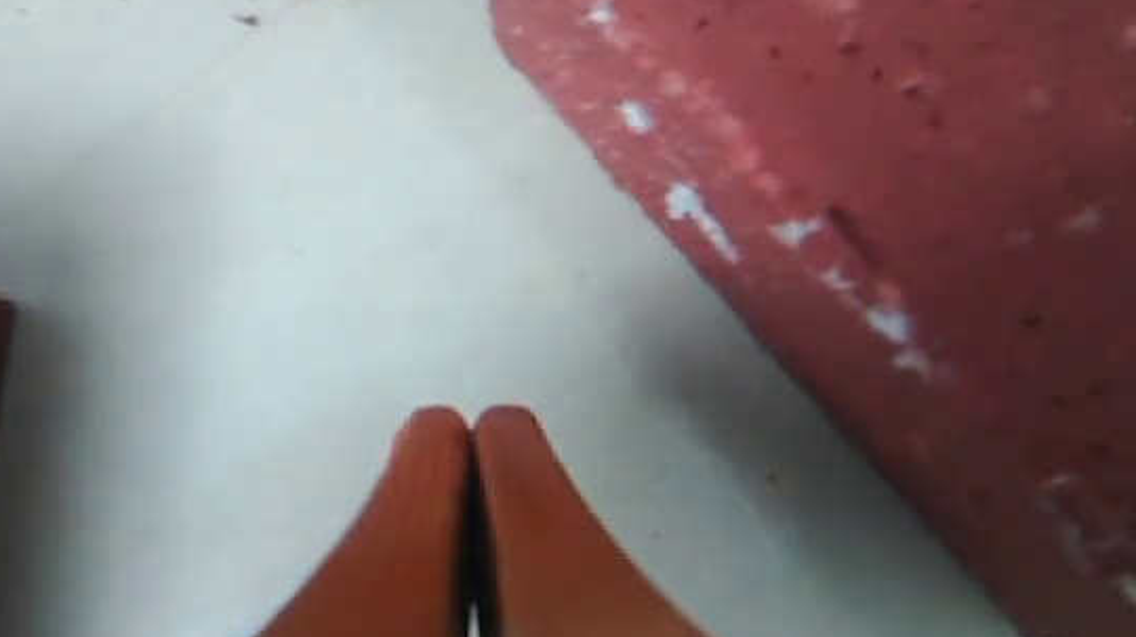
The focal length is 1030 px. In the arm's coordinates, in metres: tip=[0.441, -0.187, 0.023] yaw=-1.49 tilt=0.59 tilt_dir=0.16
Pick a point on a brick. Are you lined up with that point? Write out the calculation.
Brick: pixel (884, 72)
Where the gripper would land: (482, 480)
Gap right in the image ≈ 0.046 m
Gap up in the image ≈ 0.045 m
Image right, in the arm's axes = (cos(yaw), sin(yaw)) = (cos(-1.49), sin(-1.49)) = (0.081, -0.997)
Image up, in the arm's axes = (-sin(yaw), cos(yaw)) = (0.997, 0.081)
Move = gap right · image right + gap up · image up = 0.046 · (0.081, -0.997) + 0.045 · (0.997, 0.081) = (0.049, -0.042) m
Target = tip + move = (0.441, -0.187) + (0.049, -0.042) = (0.490, -0.229) m
Length of the move = √(0.049² + (-0.042)²) = 0.065 m
Lined up (within 0.02 m)? 0.065 ≥ 0.02, so no
